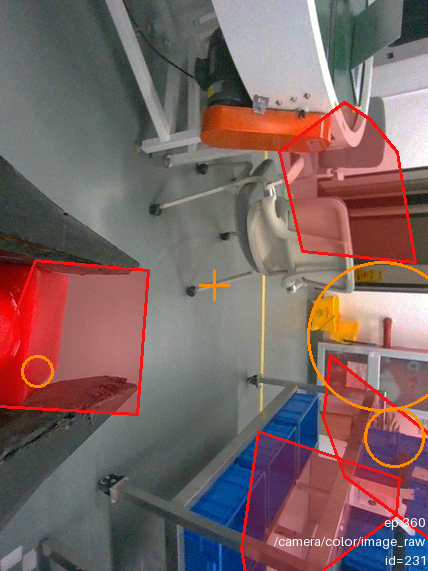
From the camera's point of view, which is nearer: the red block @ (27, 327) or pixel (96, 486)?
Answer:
the red block @ (27, 327)
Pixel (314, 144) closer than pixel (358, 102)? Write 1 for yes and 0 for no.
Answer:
1
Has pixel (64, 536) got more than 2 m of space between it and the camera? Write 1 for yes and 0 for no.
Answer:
0
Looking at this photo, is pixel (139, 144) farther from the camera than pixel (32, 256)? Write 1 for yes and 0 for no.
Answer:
1
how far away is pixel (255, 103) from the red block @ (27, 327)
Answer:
around 1.27 m
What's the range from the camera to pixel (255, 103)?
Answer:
around 1.17 m
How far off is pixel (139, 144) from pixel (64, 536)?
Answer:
around 1.61 m
